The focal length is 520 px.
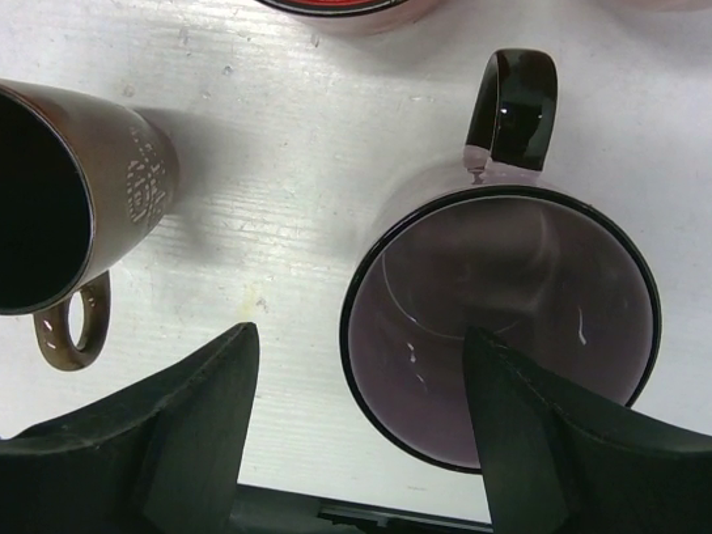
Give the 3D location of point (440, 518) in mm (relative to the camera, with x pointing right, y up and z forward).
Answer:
(45, -134, 271)

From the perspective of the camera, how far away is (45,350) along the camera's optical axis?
0.17 m

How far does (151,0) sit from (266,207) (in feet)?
0.30

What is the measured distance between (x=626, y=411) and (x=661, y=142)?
15.8 cm

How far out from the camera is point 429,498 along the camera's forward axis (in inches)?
10.45

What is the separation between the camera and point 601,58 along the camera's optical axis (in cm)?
19.3

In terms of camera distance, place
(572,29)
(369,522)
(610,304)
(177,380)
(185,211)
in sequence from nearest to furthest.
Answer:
(177,380) < (610,304) < (572,29) < (185,211) < (369,522)

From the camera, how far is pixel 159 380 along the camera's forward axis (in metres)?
0.10

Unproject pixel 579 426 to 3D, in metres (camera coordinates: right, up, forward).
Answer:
(0.033, -0.023, 0.074)

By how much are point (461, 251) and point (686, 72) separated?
0.11m

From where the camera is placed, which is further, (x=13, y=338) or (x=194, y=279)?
(x=13, y=338)

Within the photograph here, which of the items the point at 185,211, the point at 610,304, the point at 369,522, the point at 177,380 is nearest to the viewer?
the point at 177,380

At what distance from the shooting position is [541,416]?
8.4cm

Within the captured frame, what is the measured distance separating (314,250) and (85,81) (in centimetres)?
11.7

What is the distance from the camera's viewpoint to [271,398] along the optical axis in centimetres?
25.6

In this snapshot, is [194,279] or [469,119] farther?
[194,279]

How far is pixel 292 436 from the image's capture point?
0.858 feet

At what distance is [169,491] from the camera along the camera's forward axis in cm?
8.3

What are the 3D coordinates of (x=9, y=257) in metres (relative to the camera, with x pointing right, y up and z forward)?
(-0.114, 0.003, 0.171)

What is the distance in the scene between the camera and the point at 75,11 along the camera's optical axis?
8.13 inches

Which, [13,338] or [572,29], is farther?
[13,338]

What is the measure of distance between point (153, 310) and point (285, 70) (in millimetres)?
127

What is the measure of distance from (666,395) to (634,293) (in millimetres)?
129
